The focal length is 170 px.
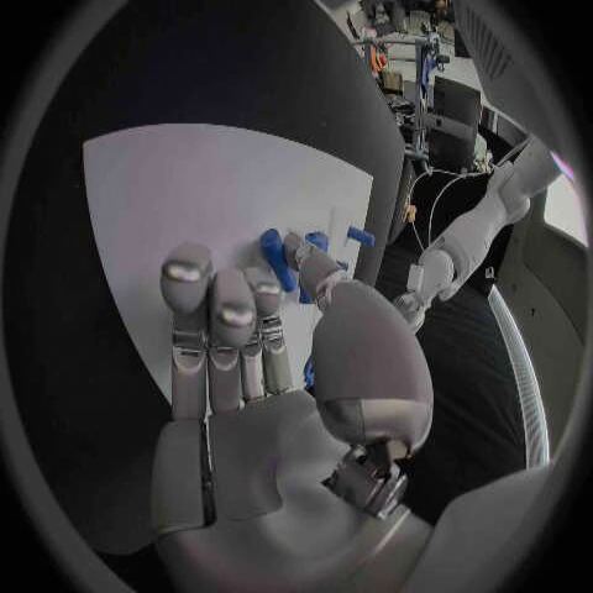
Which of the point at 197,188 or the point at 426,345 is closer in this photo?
the point at 197,188

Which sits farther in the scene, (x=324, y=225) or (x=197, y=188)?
(x=324, y=225)

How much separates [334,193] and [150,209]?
19.2 centimetres

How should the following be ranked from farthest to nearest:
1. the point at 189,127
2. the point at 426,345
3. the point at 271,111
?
the point at 426,345 → the point at 271,111 → the point at 189,127

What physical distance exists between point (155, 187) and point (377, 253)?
607 mm

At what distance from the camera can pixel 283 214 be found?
14.3 cm

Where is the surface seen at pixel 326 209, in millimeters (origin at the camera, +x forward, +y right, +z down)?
(191, 43, -84)

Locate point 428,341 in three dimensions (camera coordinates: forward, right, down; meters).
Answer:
(1.014, 1.054, 0.285)

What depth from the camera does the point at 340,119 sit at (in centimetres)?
15.6

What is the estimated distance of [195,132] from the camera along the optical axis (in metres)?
0.07

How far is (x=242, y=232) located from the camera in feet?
0.39

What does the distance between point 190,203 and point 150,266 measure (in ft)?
0.13

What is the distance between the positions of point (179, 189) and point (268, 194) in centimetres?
6.9

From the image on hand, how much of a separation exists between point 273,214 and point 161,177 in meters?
0.09

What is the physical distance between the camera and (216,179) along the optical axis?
89 millimetres

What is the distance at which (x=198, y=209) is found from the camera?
8.8 centimetres

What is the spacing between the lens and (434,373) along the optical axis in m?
0.82

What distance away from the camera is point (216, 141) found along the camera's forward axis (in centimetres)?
7.9

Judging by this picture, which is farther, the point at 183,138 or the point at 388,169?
the point at 388,169

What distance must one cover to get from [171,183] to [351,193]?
23.3cm

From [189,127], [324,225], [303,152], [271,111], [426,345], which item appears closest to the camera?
[189,127]

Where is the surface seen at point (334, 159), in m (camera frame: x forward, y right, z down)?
(0.169, 0.050, -0.129)

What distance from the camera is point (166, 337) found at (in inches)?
3.85
